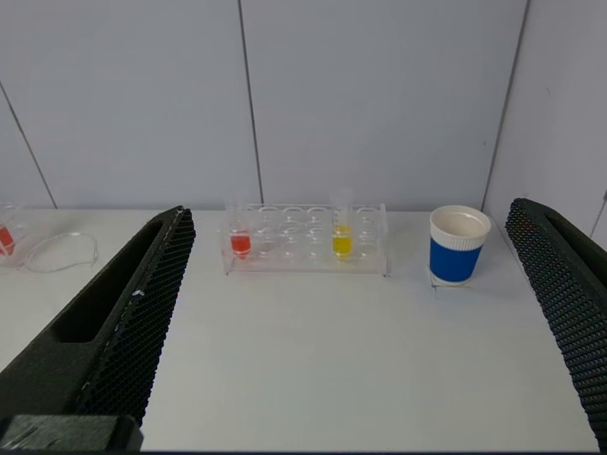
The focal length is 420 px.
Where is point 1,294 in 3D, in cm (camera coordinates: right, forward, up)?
(-42.6, 59.9, -9.5)

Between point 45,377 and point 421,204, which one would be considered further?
point 421,204

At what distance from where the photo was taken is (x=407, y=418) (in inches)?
16.23

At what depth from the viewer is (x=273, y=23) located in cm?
59.1

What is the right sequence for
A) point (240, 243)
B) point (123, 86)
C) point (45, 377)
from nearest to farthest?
point (45, 377)
point (240, 243)
point (123, 86)

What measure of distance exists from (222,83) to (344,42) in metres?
0.194

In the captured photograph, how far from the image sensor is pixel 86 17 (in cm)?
60.5

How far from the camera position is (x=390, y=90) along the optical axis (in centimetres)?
63.3

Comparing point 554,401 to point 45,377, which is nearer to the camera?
point 45,377

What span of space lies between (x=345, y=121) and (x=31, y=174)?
0.571 metres

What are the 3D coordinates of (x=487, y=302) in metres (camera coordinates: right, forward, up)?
(0.242, 0.537, -0.099)

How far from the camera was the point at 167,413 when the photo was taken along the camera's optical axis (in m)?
0.431

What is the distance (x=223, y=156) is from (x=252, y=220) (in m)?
0.119

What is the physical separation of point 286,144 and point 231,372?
1.247ft

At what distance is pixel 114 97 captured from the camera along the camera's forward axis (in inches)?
26.34

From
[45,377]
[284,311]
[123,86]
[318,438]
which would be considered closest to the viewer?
[45,377]

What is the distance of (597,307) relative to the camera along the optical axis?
0.265 ft

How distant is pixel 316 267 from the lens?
23.85 inches

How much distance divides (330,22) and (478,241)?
0.362m

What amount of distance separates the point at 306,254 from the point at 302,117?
0.717ft

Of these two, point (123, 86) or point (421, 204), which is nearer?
point (123, 86)

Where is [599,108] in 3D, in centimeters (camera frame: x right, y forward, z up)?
(30.2, 41.3, 12.2)

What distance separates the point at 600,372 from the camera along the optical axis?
8.0 cm
